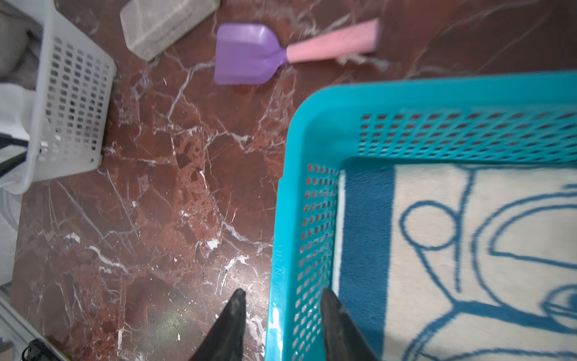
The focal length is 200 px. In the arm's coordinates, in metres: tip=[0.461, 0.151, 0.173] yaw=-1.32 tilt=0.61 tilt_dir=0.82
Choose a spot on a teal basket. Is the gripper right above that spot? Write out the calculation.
Teal basket: pixel (315, 225)
Going straight down, the gripper lands at: (313, 249)
Offset right in the picture ≈ 0.001 m
Offset up in the picture ≈ 0.018 m
Picture right, in the arm's axes = (cos(yaw), sin(yaw)) = (cos(-1.32), sin(-1.32)) = (0.248, -0.969)
Picture up, in the arm's axes = (-sin(yaw), cos(yaw)) = (0.969, 0.248)
Move = offset right · picture right + offset up · picture up = 0.001 · (0.248, -0.969) + 0.018 · (0.969, 0.248) = (0.018, 0.003) m
Target = tip + move = (0.461, 0.151) + (0.018, 0.003) = (0.479, 0.154) m
Length of the move = √(0.018² + 0.003²) = 0.018 m
Lined up (within 0.02 m)? 0.018 < 0.02, so yes
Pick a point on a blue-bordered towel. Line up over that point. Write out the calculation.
Blue-bordered towel: pixel (468, 250)
Going straight down, the gripper lands at: (313, 249)
Offset right in the picture ≈ 0.128 m
Offset up in the picture ≈ -0.004 m
Picture right, in the arm's axes = (cos(yaw), sin(yaw)) = (cos(-1.32), sin(-1.32)) = (0.248, -0.969)
Picture up, in the arm's axes = (-sin(yaw), cos(yaw)) = (0.969, 0.248)
Move = offset right · picture right + offset up · picture up = 0.128 · (0.248, -0.969) + (-0.004) · (0.969, 0.248) = (0.028, -0.125) m
Target = tip + move = (0.461, 0.151) + (0.028, -0.125) = (0.489, 0.026) m
Length of the move = √(0.028² + (-0.125)²) = 0.128 m
Lined up before the move (within 0.02 m)? 0.128 ≥ 0.02, so no
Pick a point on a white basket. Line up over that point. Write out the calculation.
White basket: pixel (74, 103)
Going straight down, the gripper lands at: (313, 249)
Offset right in the picture ≈ -0.370 m
Offset up in the picture ≈ 0.174 m
Picture right, in the arm's axes = (cos(yaw), sin(yaw)) = (cos(-1.32), sin(-1.32)) = (0.248, -0.969)
Picture up, in the arm's axes = (-sin(yaw), cos(yaw)) = (0.969, 0.248)
Move = offset right · picture right + offset up · picture up = -0.370 · (0.248, -0.969) + 0.174 · (0.969, 0.248) = (0.077, 0.402) m
Target = tip + move = (0.461, 0.151) + (0.077, 0.402) = (0.538, 0.553) m
Length of the move = √(0.077² + 0.402²) = 0.409 m
Lined up before the move (within 0.02 m)? 0.409 ≥ 0.02, so no
